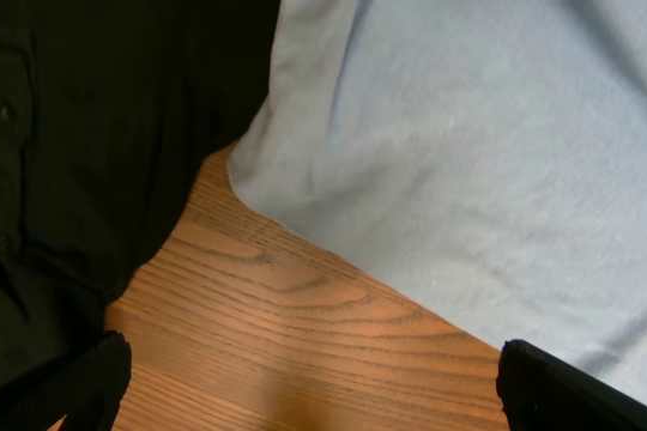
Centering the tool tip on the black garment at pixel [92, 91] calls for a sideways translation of 11.4 centimeters to the left.
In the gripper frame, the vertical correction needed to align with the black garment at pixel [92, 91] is 4.3 centimeters up.
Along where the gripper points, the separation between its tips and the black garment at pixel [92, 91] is 13.5 centimeters.
